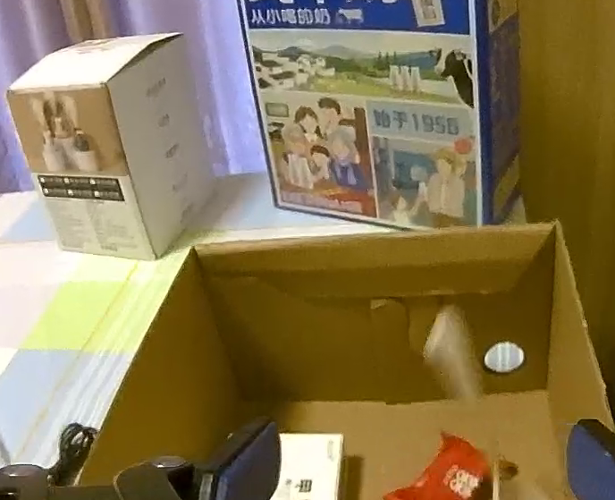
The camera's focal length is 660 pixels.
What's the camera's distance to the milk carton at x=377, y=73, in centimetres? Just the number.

52.2

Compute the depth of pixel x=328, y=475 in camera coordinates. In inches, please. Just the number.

14.2

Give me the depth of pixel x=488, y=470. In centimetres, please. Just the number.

35.5

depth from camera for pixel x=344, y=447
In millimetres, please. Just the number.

381

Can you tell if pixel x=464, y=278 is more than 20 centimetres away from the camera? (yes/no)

Yes.

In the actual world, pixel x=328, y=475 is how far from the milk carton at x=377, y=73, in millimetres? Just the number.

314

